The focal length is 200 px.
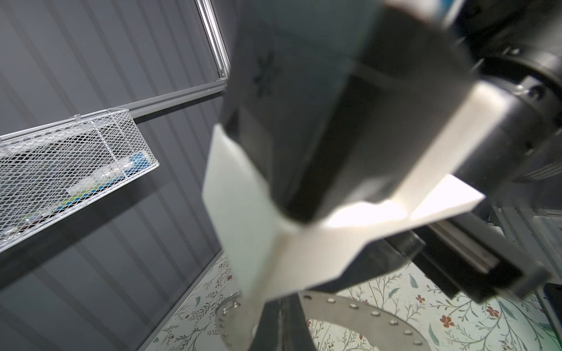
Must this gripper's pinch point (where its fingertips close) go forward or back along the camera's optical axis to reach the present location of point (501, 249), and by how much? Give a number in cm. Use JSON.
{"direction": "back", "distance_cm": 2.8}

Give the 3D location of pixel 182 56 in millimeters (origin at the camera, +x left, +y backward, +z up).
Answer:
(276, -551, 312)

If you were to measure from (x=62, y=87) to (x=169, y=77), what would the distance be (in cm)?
21.3

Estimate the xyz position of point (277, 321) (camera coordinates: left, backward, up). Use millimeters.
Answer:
(1, -68, -47)

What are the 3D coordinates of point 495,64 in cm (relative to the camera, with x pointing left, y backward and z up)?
(-9.1, -8.4, 4.4)

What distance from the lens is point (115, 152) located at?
35.0 centimetres

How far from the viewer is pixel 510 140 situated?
79 mm

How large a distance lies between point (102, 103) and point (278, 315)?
0.53 metres

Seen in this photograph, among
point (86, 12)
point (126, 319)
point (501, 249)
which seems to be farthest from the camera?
point (126, 319)

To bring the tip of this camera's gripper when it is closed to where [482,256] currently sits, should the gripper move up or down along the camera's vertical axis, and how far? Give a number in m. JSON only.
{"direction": "up", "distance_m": 0.024}

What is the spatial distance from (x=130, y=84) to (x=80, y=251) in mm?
341

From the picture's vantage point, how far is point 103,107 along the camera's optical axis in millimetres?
405

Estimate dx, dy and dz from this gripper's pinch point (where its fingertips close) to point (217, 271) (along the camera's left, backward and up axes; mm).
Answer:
(187, -492, -214)

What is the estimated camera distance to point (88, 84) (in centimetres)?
38.7

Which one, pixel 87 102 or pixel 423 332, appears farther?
pixel 87 102

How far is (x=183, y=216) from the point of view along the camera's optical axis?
572mm

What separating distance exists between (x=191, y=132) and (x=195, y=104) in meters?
0.08

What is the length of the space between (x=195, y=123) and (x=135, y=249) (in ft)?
1.14

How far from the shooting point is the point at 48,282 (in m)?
0.35

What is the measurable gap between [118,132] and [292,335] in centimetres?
42.3

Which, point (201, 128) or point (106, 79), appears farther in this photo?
point (201, 128)

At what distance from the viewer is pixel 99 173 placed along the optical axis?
0.34m

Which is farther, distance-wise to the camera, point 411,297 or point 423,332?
point 411,297

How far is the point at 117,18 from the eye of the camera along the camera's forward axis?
1.386 feet

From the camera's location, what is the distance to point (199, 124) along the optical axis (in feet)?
2.00

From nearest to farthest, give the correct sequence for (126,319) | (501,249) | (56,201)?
(501,249)
(56,201)
(126,319)

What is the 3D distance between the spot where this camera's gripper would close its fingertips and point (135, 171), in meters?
0.38
